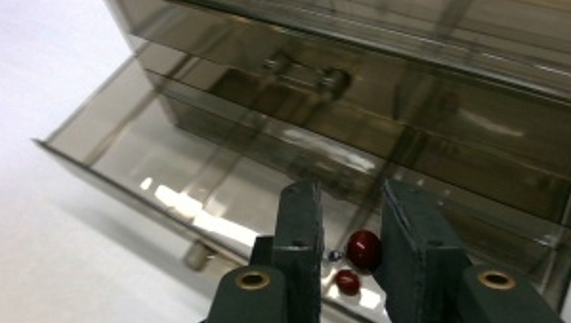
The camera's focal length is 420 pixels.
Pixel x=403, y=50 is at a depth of 0.135 metres.
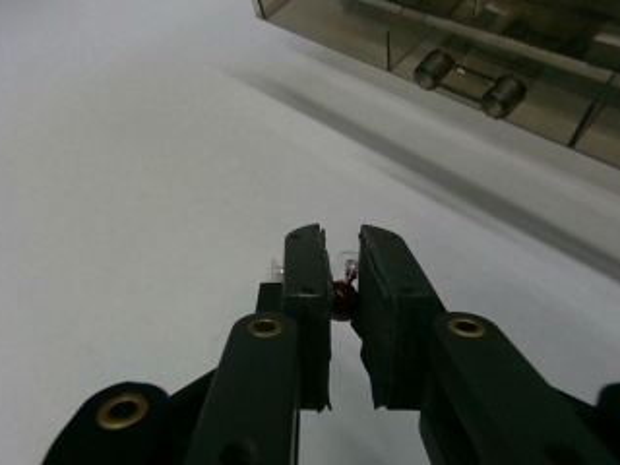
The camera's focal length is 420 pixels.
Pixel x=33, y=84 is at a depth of 0.252 metres.
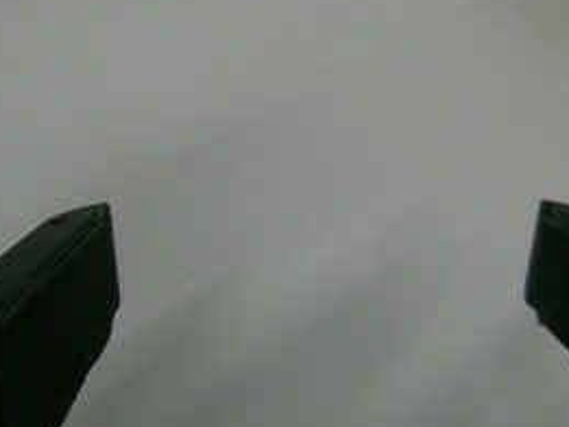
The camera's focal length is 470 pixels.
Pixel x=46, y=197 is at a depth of 0.141 metres.
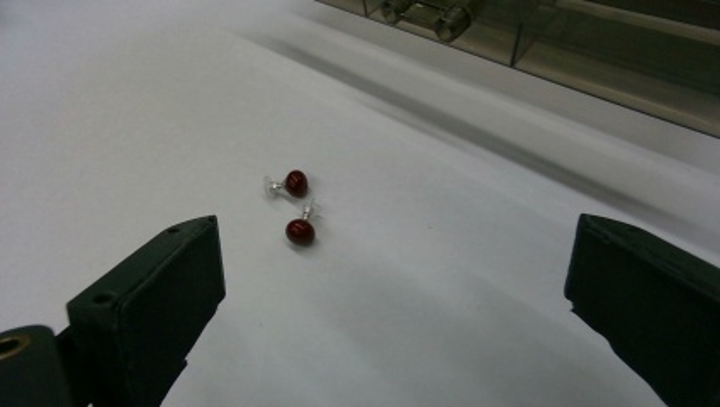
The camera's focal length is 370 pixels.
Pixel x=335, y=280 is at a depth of 0.133 metres.
